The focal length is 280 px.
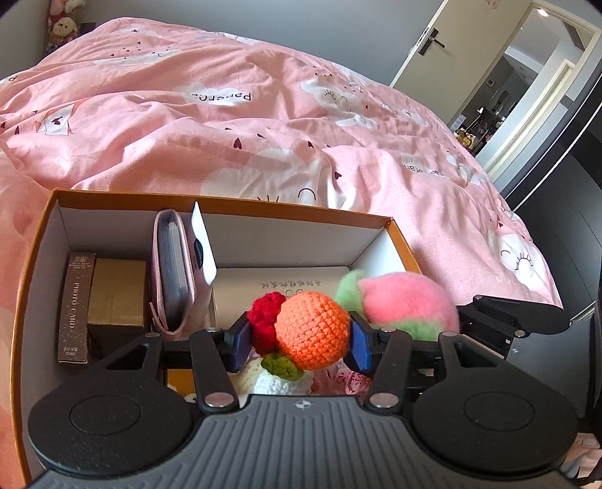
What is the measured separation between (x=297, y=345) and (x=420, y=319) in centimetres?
7.8

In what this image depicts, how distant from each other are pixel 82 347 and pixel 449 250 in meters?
0.367

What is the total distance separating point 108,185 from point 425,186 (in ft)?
1.344

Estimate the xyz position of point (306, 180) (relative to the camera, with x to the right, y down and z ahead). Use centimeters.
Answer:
(0.5, -9.0, 35.3)

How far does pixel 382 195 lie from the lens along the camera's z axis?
1.267 ft

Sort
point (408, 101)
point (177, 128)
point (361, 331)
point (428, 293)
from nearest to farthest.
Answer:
point (361, 331) < point (428, 293) < point (177, 128) < point (408, 101)

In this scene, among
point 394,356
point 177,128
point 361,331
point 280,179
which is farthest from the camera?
point 280,179

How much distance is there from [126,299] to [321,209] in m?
0.165

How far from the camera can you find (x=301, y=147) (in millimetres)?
358

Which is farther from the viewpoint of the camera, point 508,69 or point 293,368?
point 508,69

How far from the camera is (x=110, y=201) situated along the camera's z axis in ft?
0.509

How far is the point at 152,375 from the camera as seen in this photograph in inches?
2.57

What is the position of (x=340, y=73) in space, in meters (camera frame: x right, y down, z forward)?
(0.156, -0.720, 0.971)

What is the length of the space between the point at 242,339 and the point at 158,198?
116 mm

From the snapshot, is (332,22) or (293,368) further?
(332,22)

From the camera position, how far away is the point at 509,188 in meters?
1.652

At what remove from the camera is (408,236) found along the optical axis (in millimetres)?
324

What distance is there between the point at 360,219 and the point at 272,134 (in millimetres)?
185

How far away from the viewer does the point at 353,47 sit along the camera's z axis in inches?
63.28

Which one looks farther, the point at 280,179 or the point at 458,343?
the point at 280,179

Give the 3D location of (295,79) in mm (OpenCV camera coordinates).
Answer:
(-17, -439, 623)

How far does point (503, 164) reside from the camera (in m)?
2.460

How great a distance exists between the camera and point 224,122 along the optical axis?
1.393 ft
